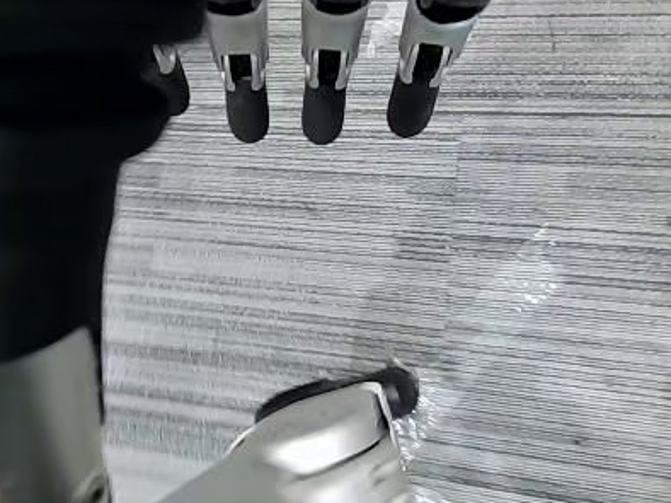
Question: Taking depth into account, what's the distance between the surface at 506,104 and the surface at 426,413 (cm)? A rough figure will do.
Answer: Roughly 36 centimeters.

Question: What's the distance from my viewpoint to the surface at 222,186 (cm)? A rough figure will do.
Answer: Approximately 64 centimeters.

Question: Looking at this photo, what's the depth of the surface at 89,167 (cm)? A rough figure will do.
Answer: Its depth is about 6 centimeters.

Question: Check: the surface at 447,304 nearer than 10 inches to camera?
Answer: no

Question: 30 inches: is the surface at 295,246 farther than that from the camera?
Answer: no

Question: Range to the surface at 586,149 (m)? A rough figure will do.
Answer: 0.60 meters from the camera.

